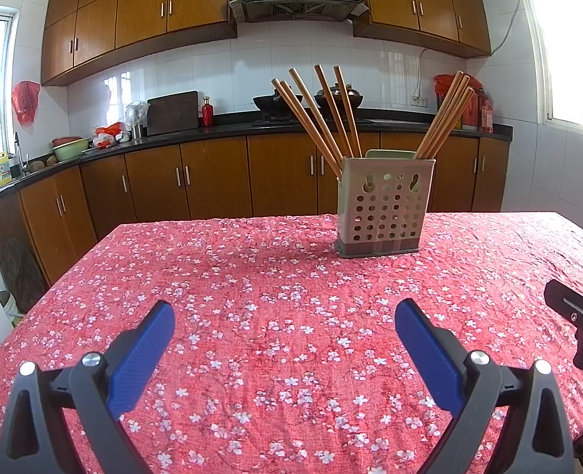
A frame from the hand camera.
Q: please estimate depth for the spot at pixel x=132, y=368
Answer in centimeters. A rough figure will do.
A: 7
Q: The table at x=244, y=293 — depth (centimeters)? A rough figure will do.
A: 31
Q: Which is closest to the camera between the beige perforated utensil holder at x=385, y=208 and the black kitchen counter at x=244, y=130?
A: beige perforated utensil holder
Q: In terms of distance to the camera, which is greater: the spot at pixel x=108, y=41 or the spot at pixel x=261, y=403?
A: spot at pixel x=108, y=41
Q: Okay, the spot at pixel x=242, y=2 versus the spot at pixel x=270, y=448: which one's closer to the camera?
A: spot at pixel x=270, y=448
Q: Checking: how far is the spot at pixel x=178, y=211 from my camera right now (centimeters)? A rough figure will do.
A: 152
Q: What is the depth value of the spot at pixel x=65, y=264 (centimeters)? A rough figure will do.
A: 117
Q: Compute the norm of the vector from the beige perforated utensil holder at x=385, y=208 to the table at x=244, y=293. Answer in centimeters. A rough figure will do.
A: 22
